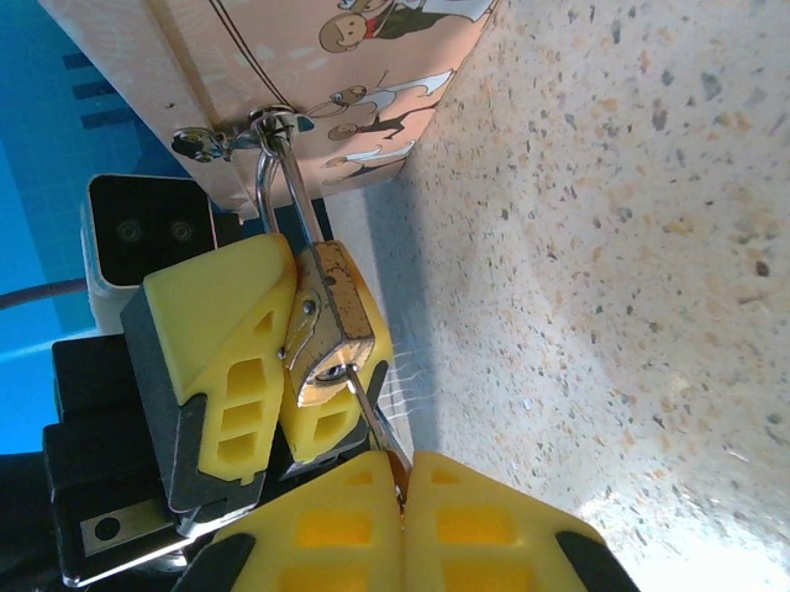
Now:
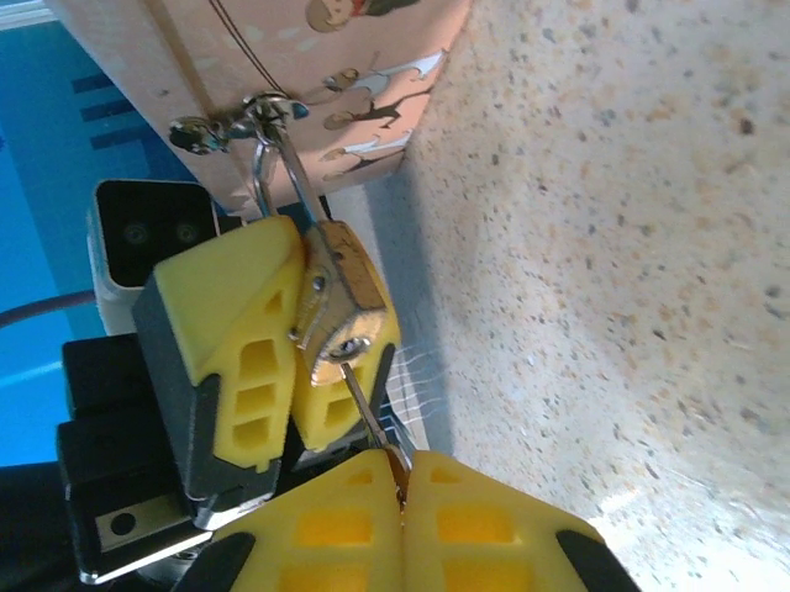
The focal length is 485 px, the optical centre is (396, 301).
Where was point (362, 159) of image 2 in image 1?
[362, 166]
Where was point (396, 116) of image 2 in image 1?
[400, 128]
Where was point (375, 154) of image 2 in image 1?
[376, 162]
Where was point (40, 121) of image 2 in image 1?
[29, 97]
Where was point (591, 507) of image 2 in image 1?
hidden
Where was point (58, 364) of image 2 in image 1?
[43, 345]
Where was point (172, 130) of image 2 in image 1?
moved
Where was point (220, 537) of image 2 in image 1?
on the gripper
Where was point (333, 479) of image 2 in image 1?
on the gripper
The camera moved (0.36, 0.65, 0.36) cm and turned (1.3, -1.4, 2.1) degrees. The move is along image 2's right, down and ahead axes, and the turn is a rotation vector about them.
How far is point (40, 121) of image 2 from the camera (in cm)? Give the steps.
Match in image 1: (29, 97)
Lens distortion: small
Without the rotation = (29, 97) rotated by (-1.3, 1.4, -2.1) degrees = (44, 126)
Disparity in y = 126 - 121 = 5 px, too small to triangulate
Depth ~ 69.3 cm
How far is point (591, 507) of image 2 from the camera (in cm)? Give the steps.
Match in image 1: hidden, so can't triangulate
Depth ~ 14.2 cm
